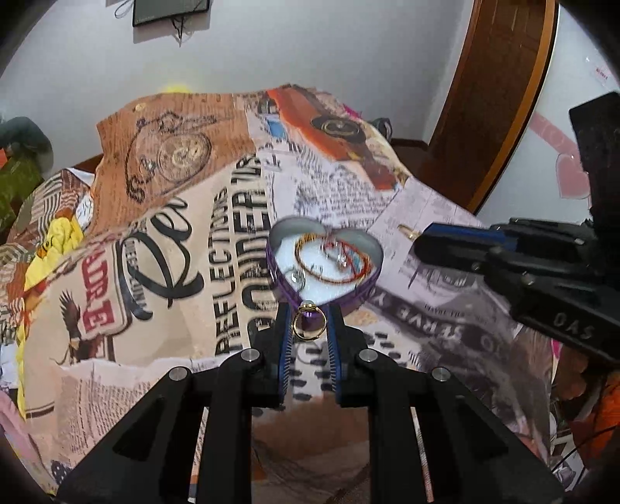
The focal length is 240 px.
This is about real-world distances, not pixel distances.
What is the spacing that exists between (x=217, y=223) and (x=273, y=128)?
0.39 meters

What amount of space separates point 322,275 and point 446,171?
2102 mm

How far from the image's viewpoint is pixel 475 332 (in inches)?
6.09

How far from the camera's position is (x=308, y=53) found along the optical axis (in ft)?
3.45

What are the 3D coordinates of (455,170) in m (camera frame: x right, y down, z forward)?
(1.241, -0.684, 1.690)

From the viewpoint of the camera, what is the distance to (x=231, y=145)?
430 millimetres

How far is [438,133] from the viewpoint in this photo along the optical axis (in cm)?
175.1

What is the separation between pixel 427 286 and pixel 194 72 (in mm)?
1407

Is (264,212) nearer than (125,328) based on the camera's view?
No

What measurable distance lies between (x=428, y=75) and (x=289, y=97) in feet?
5.20

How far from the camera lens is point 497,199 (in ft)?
3.03

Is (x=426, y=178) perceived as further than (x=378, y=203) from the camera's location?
Yes

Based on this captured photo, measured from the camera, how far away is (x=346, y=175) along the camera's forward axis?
12.98 inches

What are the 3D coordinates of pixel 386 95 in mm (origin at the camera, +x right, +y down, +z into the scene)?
(571, -1172, 1465)

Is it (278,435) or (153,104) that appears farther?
(153,104)

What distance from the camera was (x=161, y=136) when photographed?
41.2cm

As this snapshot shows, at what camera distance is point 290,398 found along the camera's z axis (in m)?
0.13

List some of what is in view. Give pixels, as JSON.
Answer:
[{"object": "gold bangle", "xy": [310, 257]}, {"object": "ring", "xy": [309, 325]}]
